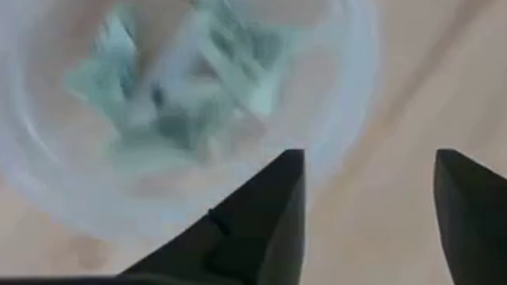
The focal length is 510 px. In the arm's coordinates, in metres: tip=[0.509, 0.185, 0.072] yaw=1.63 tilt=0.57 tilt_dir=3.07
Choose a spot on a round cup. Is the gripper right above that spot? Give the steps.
Round cup: pixel (165, 31)
Going straight down, the gripper lands at: (341, 186)
Gap right in the image ~ -0.064 m
Gap up in the image ~ 0.053 m
Image right, in the arm's axes = (cos(yaw), sin(yaw)) = (cos(1.63), sin(1.63)) = (-0.059, 0.998)
Image up, in the arm's axes = (-sin(yaw), cos(yaw)) = (-0.998, -0.059)
Move = gap right * image right + gap up * image up = -0.064 * (-0.059, 0.998) + 0.053 * (-0.998, -0.059) = (-0.049, -0.067) m
New position = tip + move = (0.509, 0.185) + (-0.049, -0.067) = (0.460, 0.118) m
Length of the move = sqrt((-0.049)**2 + (-0.067)**2) = 0.083 m
Lined up (within 0.02 m)? 0.083 >= 0.02, so no
